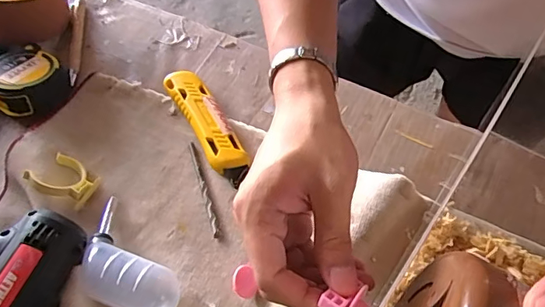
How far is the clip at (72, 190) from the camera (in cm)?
38.0
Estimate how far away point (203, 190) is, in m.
0.391
